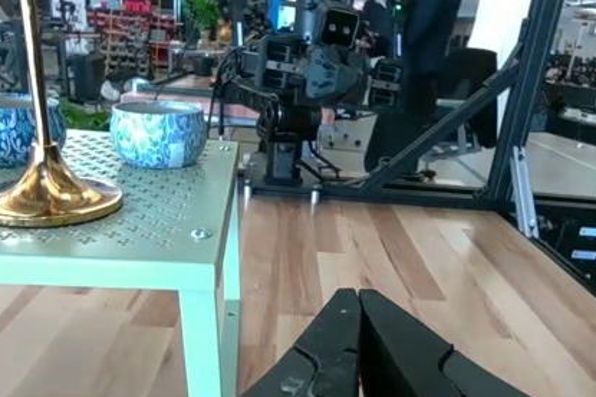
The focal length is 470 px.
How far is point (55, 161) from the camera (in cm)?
21.6
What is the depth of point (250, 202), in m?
0.708
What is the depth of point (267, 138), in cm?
72.3
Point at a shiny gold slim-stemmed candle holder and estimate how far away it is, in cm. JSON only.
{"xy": [50, 199], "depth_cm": 20.4}
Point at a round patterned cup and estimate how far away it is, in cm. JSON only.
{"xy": [157, 127], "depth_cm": 28.6}
